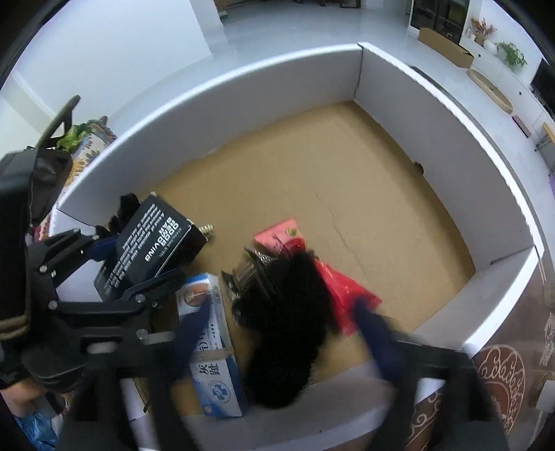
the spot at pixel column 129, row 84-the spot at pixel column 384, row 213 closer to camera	The spot at pixel column 384, row 213
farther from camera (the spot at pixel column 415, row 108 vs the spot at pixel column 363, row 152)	The spot at pixel column 363, row 152
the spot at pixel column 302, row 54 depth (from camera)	19.1 cm
